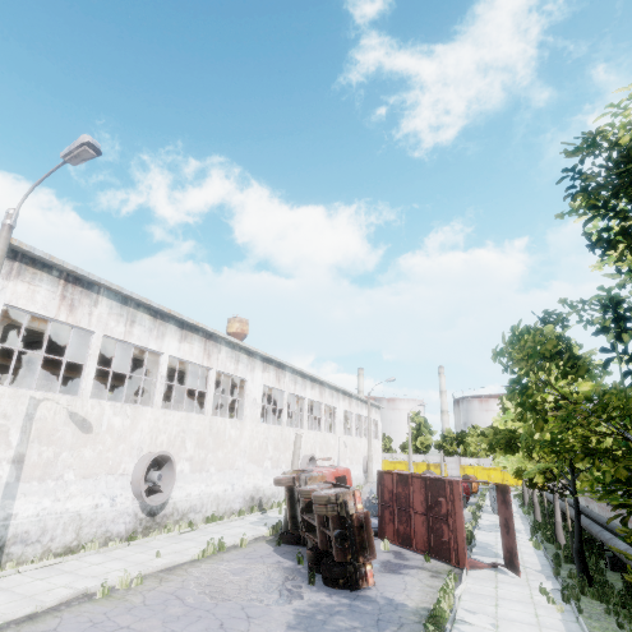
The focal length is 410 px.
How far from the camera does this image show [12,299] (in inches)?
511

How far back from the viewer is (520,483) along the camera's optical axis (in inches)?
2515

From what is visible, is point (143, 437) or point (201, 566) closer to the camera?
point (201, 566)

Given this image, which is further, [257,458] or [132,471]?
[257,458]

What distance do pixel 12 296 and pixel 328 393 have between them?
1227 inches

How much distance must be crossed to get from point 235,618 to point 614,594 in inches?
478

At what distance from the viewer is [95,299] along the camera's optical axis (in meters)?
16.1

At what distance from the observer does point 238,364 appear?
1018 inches

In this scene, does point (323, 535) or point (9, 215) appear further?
point (323, 535)

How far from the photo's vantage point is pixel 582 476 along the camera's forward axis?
16.8 ft

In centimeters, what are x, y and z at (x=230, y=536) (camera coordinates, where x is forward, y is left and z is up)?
(1913, 406, -1016)

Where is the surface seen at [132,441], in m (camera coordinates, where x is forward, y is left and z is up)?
(17.45, 8.08, -5.43)

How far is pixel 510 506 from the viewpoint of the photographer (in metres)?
16.6

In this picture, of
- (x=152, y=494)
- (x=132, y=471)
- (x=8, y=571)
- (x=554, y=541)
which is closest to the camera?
(x=8, y=571)

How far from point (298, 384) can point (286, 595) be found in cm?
2205

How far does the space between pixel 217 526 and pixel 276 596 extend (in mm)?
10247

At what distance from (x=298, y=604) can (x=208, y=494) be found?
11877 mm

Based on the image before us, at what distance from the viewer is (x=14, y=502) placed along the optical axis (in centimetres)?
1278

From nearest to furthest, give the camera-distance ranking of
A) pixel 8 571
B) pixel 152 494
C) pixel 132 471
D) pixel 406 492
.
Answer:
1. pixel 8 571
2. pixel 132 471
3. pixel 152 494
4. pixel 406 492

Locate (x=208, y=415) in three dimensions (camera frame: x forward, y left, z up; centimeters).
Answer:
(2265, 610, -553)

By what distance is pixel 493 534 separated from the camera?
2471cm

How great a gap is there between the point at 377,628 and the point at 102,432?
467 inches

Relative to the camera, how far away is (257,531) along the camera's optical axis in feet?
67.8
